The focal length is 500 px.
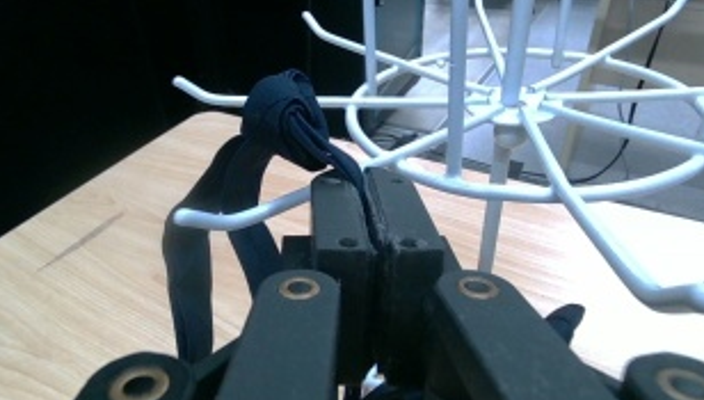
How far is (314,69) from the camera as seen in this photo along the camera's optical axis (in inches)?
55.53

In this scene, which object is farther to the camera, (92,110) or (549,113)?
(92,110)

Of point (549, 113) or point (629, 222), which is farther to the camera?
point (629, 222)

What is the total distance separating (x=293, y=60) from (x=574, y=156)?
0.984 metres

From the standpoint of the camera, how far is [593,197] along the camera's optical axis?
10.9cm

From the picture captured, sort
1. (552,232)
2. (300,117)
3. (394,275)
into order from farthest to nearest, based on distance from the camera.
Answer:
(552,232), (300,117), (394,275)

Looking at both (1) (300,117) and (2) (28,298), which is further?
(2) (28,298)

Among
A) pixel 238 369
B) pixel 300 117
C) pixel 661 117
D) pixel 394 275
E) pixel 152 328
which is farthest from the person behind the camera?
pixel 661 117

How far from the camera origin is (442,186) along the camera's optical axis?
9.9cm

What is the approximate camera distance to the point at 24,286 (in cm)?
37.2

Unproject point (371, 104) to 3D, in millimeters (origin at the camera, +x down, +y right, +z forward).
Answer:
(-31, 6, 162)

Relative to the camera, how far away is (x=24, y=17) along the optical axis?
0.953 meters

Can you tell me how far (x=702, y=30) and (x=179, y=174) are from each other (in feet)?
4.255

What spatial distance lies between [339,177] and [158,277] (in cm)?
31.2

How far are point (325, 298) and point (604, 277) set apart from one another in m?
0.359

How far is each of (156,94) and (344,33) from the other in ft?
1.819

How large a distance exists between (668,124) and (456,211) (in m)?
1.804

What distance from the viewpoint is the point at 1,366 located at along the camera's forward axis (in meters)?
0.315

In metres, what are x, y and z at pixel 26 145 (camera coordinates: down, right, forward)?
(-0.120, -0.714, 1.035)

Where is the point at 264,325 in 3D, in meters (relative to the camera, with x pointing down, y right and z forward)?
(0.016, -0.011, 0.062)

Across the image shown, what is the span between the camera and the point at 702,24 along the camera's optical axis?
47.66 inches

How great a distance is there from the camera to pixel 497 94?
15.6 centimetres

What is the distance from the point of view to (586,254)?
0.392m
